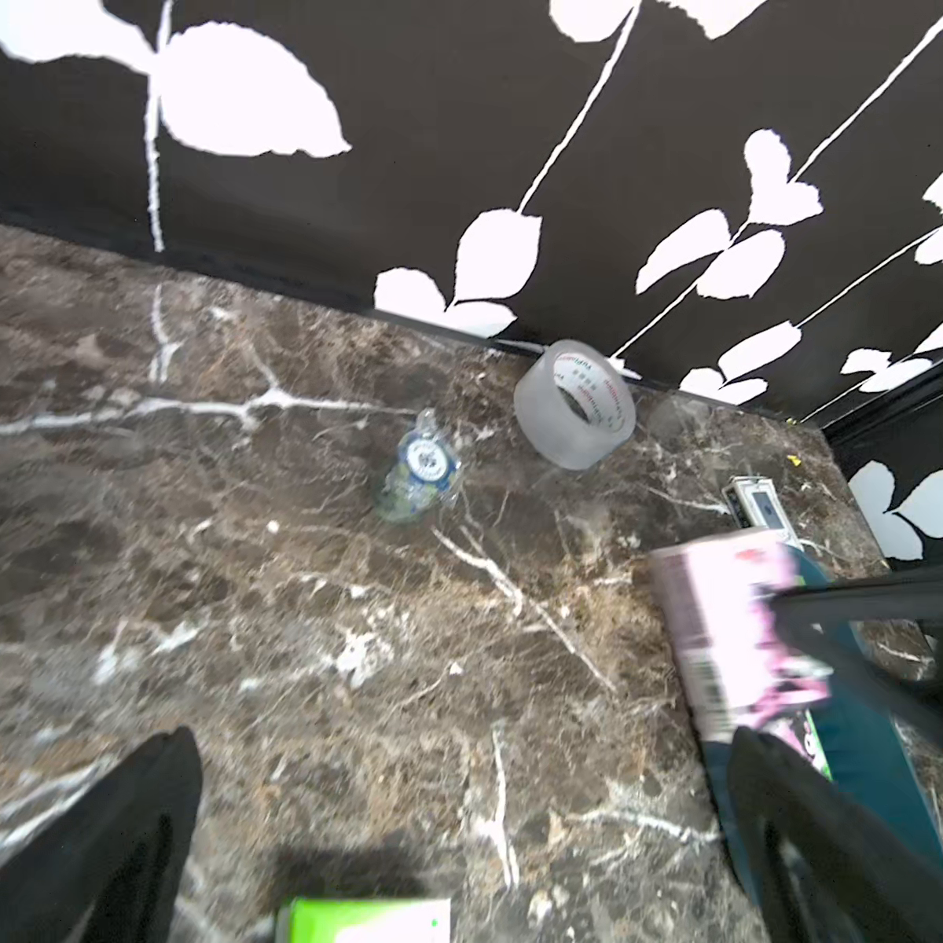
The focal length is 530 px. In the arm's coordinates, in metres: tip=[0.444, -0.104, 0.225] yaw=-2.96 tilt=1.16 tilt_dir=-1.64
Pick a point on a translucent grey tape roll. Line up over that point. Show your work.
Translucent grey tape roll: at (573, 434)
Spot straight below the gripper: (255, 821)
Error right in the picture ≈ 0.184 m
Error up in the picture ≈ 0.250 m
Picture right, in the arm's axes = (cos(yaw), sin(yaw)) = (cos(-2.96), sin(-2.96)) = (-0.984, -0.181)
Picture up, in the arm's axes = (-sin(yaw), cos(yaw)) = (0.181, -0.984)
Move = error right * picture right + error up * picture up = 0.184 * (-0.984, -0.181) + 0.250 * (0.181, -0.984) = (-0.136, -0.279) m
New position = tip + move = (0.444, -0.104) + (-0.136, -0.279) = (0.308, -0.383) m
Length of the move = sqrt((-0.136)^2 + (-0.279)^2) = 0.310 m
Lined up already (within 0.02 m)? 0.310 >= 0.02, so no
